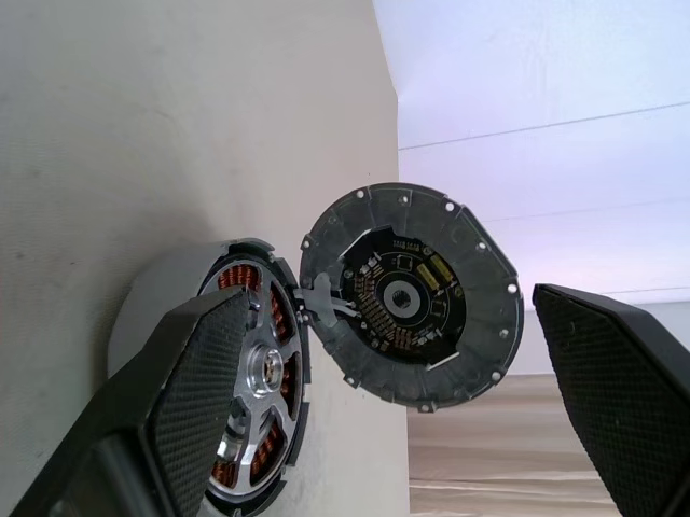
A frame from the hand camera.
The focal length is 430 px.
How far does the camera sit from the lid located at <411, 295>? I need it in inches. 5.6
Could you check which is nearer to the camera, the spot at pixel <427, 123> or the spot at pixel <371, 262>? spot at pixel <371, 262>
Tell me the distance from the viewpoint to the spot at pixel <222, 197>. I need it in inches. 7.4
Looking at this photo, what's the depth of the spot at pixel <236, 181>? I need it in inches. 7.8
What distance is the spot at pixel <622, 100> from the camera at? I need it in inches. 25.5
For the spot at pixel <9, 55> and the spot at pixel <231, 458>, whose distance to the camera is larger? spot at pixel <231, 458>
